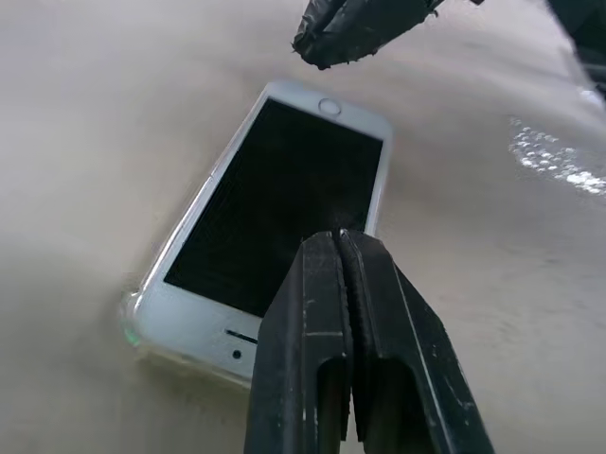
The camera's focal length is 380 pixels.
If you stretched a string from point (428, 312) straight to point (176, 299), how long would it be?
Looks like 7 cm.

Point (549, 103) further away than point (428, 312)?
Yes.

Estimate how far from the lens point (138, 385) is.
9 cm from the camera.

distance from camera to point (267, 176)?
13 cm, roughly.

Which is further off, point (176, 299) or point (192, 169)?
The more distant is point (192, 169).

